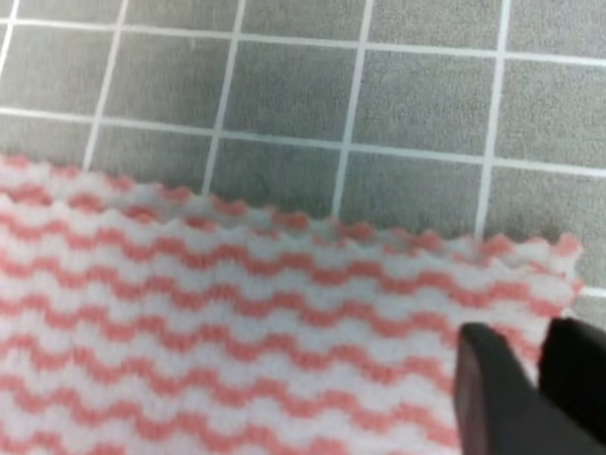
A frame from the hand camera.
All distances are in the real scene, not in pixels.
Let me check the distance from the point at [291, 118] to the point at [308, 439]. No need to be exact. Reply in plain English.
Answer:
About 4in apart.
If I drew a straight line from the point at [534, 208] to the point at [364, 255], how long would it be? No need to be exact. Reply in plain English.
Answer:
2in
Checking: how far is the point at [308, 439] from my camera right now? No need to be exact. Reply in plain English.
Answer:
The depth is 7in.
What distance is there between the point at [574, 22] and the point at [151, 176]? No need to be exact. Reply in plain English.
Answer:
Approximately 6in.
